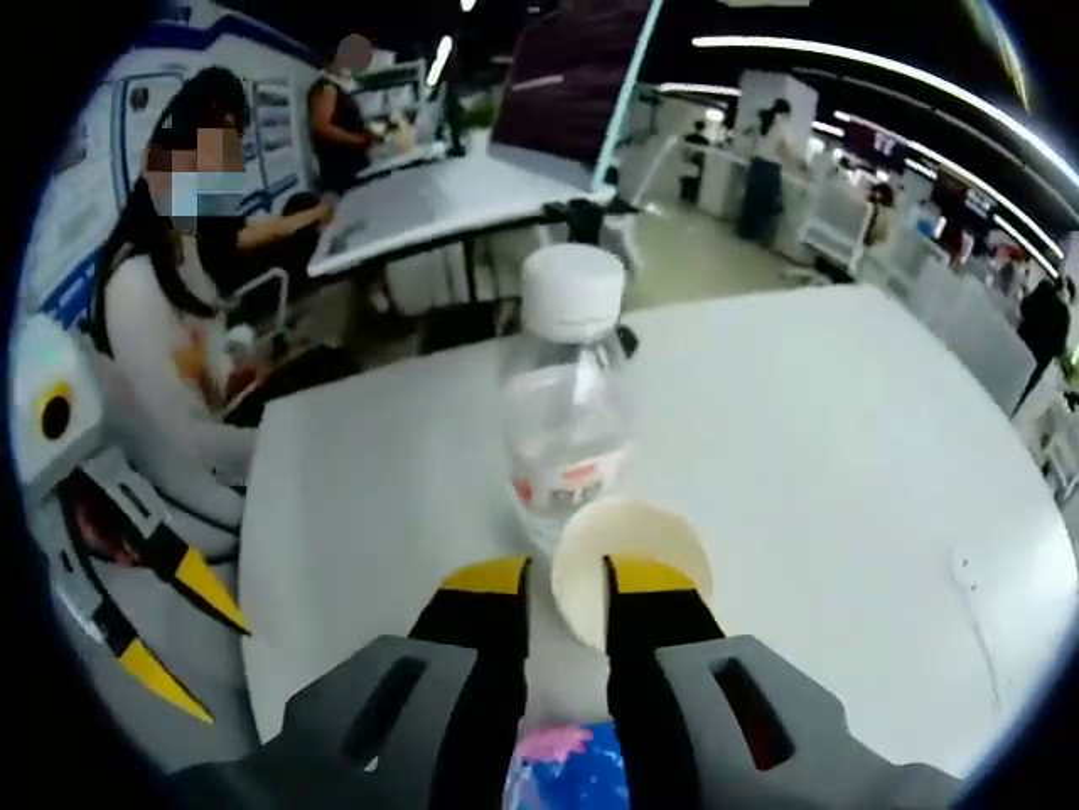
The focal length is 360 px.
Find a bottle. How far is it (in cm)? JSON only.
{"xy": [563, 367], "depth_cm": 11.3}
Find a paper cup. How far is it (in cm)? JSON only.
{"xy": [612, 523], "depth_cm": 14.5}
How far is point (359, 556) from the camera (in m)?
0.200
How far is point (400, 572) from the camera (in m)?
0.195
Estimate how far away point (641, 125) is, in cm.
329.5
